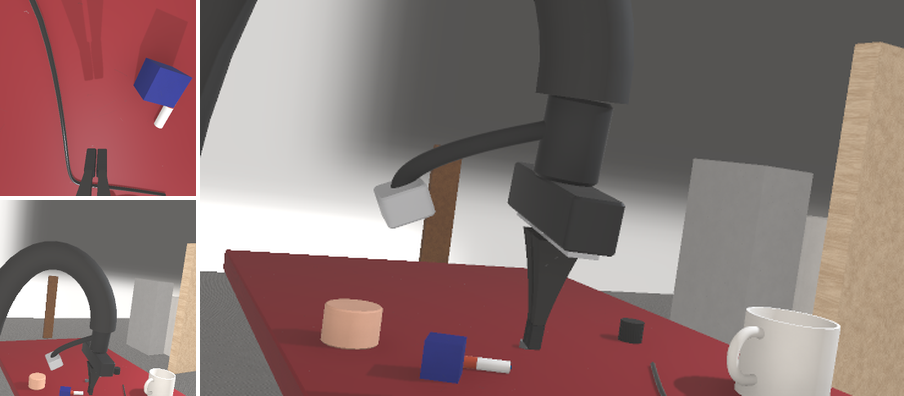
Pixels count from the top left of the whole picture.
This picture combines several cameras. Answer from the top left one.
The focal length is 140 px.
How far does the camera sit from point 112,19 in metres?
0.117

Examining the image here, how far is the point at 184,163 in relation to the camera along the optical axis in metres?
0.224

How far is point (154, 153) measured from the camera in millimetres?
208

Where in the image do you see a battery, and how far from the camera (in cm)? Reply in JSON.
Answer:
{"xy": [163, 116], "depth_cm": 16.2}

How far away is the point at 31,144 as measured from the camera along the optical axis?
18.4cm

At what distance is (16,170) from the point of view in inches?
8.13

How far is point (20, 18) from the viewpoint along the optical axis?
0.373 feet

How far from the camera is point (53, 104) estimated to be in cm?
15.7

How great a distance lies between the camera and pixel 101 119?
17.1 centimetres

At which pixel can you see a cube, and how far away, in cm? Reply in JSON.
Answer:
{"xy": [161, 83], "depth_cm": 11.5}
